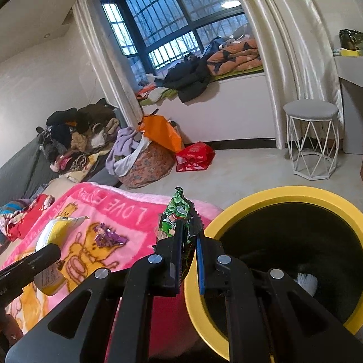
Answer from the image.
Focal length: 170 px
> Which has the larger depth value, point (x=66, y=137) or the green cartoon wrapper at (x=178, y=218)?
point (x=66, y=137)
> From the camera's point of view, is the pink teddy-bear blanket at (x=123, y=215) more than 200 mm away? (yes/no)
yes
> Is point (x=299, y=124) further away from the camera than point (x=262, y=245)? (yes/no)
yes
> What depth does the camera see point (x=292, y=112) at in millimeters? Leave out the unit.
739
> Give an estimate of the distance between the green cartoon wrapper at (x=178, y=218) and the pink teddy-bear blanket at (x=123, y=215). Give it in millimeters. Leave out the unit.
318
